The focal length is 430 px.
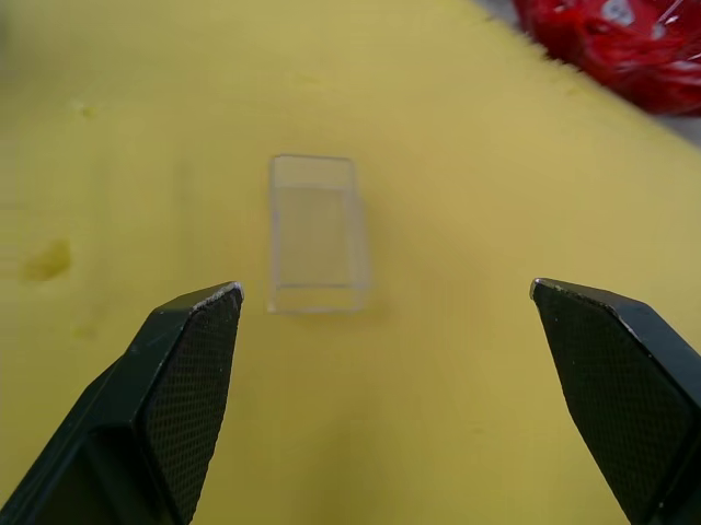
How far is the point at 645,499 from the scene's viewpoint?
0.065 metres

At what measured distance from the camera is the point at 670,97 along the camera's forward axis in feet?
1.044

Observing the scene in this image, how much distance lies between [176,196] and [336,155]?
0.077 m

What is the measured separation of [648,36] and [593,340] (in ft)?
1.196

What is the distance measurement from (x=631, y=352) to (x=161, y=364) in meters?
0.073

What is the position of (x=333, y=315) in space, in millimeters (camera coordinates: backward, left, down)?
(-156, 6, 20)

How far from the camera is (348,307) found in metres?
0.159

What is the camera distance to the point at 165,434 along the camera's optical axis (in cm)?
6.3

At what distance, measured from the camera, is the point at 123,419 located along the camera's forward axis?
5.6 cm

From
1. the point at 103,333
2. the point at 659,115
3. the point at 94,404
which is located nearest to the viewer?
the point at 94,404

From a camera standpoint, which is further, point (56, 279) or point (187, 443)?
point (56, 279)

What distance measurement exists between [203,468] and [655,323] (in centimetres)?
8.0

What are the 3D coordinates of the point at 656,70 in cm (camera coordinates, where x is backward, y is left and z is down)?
(-30.6, -22.3, -13.8)

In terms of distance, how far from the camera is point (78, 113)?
0.194m

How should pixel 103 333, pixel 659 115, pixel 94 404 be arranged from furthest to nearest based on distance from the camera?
pixel 659 115 → pixel 103 333 → pixel 94 404

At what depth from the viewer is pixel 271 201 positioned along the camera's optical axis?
187 mm

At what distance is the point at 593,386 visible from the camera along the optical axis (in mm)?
78

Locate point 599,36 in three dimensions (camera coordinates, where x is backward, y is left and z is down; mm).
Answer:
(-309, -183, -164)

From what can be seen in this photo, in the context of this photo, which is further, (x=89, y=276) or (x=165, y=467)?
(x=89, y=276)

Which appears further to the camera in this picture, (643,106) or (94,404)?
(643,106)

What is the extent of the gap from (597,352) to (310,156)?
0.159 meters

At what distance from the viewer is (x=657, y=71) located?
0.307 metres
